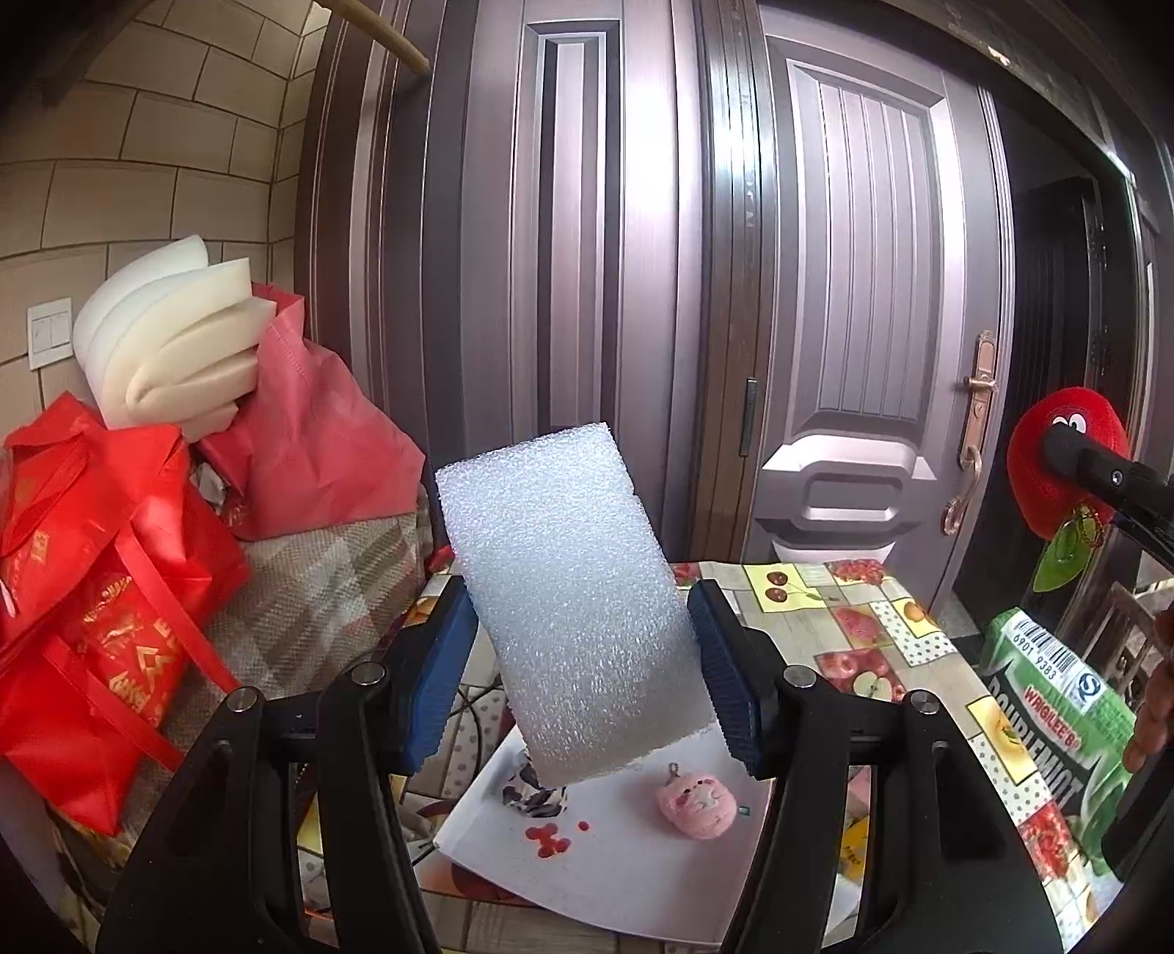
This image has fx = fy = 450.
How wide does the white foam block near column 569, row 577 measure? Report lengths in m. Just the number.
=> 0.047
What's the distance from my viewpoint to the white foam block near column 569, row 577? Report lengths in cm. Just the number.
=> 10.9
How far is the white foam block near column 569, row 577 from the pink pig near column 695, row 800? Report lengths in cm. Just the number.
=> 34.8
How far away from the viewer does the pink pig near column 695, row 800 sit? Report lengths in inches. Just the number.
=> 12.5
